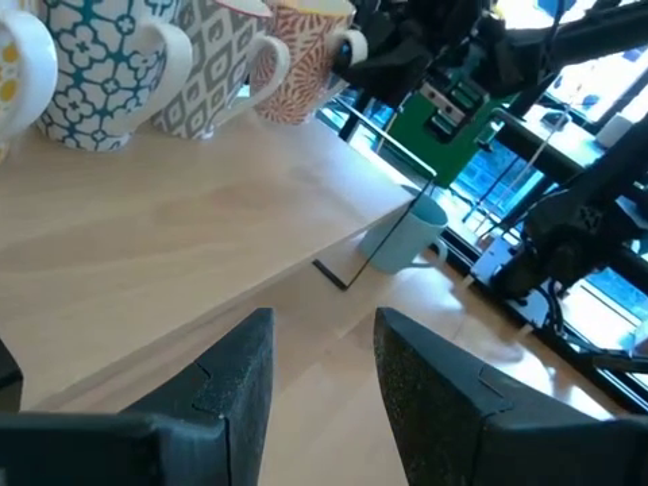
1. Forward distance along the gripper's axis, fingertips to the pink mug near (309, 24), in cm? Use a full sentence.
Moving straight along its axis, the tool tip reaches the level of the pink mug near (309, 24) after 27 centimeters.
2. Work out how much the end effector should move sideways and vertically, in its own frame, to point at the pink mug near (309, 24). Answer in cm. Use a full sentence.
To center the pink mug near (309, 24) on the tool axis, the gripper moves 1 centimeter to the right and 10 centimeters up.
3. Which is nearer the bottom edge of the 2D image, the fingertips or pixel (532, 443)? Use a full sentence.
Pixel (532, 443) is nearer the bottom of the 2D image than the fingertips.
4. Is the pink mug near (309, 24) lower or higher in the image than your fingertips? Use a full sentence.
The pink mug near (309, 24) is higher in the image.
